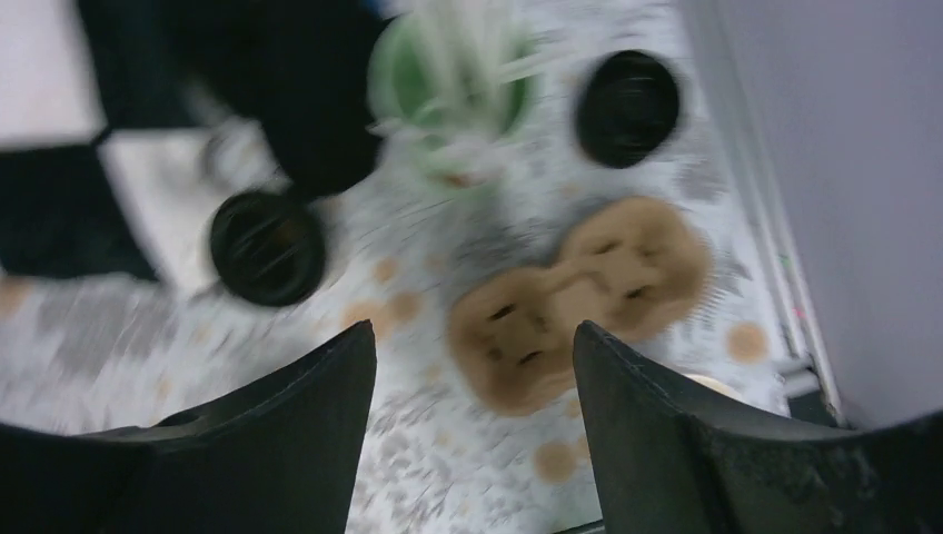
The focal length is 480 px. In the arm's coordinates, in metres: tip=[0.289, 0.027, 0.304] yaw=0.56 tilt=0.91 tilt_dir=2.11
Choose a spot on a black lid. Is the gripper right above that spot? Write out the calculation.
Black lid: at (629, 100)
Where the gripper would land: (468, 307)
Error right in the picture ≈ 0.139 m
Error up in the picture ≈ 0.176 m
Picture right, in the arm's axes = (cos(yaw), sin(yaw)) = (cos(0.56), sin(0.56)) = (0.847, 0.531)
Picture up, in the arm's axes = (-sin(yaw), cos(yaw)) = (-0.531, 0.847)
Move = error right × picture right + error up × picture up = 0.139 × (0.847, 0.531) + 0.176 × (-0.531, 0.847) = (0.024, 0.223) m
New position = tip + move = (0.289, 0.027) + (0.024, 0.223) = (0.313, 0.250) m
Length of the move = √(0.024² + 0.223²) = 0.224 m
Lined up (within 0.02 m)? 0.224 ≥ 0.02, so no
